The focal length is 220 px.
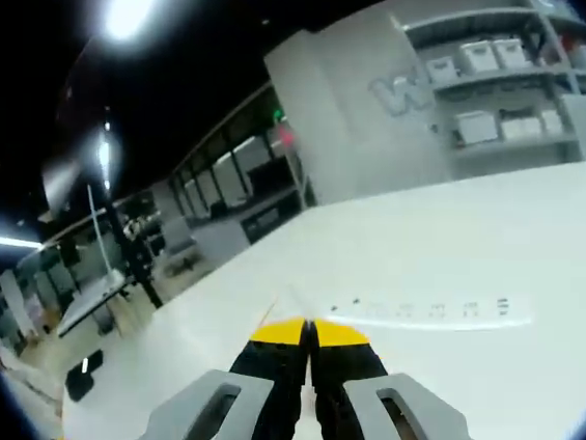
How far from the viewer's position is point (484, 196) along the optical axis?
0.410 meters

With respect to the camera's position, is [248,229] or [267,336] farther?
[248,229]

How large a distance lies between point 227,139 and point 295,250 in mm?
3780

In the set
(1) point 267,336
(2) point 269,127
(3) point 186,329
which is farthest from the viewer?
(2) point 269,127

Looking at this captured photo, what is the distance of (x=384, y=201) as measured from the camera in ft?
2.365

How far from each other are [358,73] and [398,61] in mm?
503

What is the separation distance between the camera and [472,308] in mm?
178

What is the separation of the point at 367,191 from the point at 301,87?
1.467m

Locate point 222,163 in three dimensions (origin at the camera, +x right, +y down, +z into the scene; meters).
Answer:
(-1.392, -1.106, 4.084)

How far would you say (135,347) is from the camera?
0.345 metres

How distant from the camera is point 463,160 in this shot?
1.662m

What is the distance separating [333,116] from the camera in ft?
7.337

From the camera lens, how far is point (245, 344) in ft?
0.959

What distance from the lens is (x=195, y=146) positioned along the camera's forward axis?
425.1 centimetres

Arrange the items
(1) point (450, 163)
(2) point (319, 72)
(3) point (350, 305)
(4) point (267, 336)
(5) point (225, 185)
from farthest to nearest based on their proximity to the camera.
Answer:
(5) point (225, 185) > (2) point (319, 72) > (1) point (450, 163) > (3) point (350, 305) > (4) point (267, 336)

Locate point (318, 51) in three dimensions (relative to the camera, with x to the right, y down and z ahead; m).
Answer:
(0.282, -2.016, 2.056)

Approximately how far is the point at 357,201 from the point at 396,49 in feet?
7.038

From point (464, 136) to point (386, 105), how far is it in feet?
3.141

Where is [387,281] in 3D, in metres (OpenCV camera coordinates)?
(0.147, 0.097, 0.313)

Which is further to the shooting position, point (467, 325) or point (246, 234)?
point (246, 234)

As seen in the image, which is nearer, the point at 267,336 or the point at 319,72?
the point at 267,336

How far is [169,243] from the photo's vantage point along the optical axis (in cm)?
280.7

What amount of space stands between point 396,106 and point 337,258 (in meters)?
2.258
